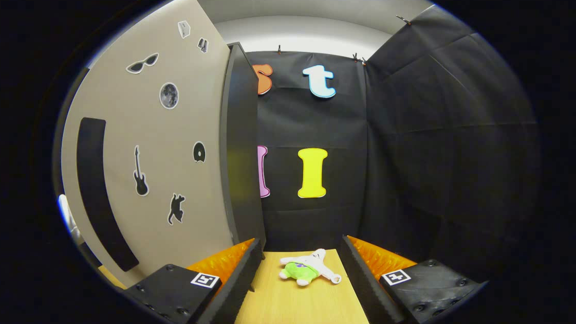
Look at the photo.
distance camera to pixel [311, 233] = 81.0 cm
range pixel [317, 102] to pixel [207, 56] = 64.3 cm
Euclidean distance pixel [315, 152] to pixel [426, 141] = 51.1 cm
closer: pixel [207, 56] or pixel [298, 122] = pixel [207, 56]
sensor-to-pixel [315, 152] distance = 79.9 cm
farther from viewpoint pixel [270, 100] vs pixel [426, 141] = pixel [270, 100]
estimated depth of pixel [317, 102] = 78.9 cm
